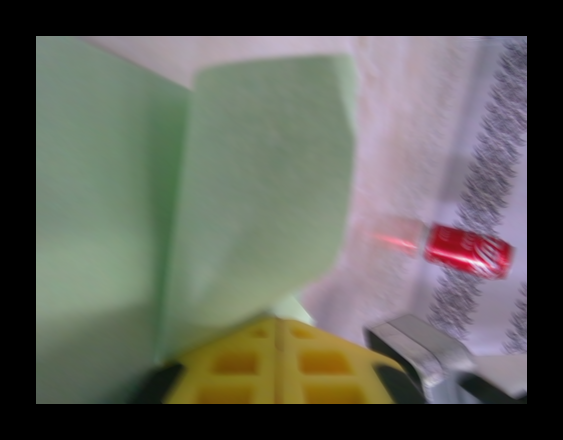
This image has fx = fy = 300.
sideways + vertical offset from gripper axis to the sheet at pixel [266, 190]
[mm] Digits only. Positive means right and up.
-3, +50

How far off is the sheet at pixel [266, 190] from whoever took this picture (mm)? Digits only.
63

